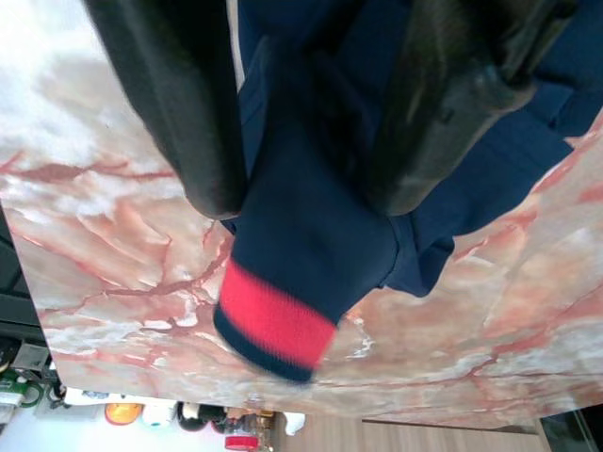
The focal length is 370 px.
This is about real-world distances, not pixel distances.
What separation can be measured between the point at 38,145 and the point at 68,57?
63mm

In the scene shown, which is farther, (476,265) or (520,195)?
(476,265)

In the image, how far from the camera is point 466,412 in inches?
27.62

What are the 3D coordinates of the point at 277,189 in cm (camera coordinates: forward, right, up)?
(9.2, -0.6, 1.1)

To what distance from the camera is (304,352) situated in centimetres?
8.9

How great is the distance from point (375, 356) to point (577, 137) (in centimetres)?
33.0

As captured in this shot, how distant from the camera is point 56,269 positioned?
299 mm

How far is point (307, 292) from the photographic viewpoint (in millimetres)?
90

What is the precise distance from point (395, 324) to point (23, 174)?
1.080 feet

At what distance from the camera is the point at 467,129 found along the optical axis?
0.067 meters

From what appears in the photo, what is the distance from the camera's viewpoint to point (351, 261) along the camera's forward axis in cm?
9.8

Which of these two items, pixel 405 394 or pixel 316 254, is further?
pixel 405 394

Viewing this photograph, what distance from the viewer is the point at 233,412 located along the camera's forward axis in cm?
112.8

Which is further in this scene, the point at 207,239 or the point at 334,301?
the point at 207,239

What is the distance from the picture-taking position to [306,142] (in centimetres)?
9.4

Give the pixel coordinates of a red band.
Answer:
(274, 321)

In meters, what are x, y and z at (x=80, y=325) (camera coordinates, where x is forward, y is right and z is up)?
(0.384, -0.227, -0.094)

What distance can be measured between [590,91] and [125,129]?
224 mm
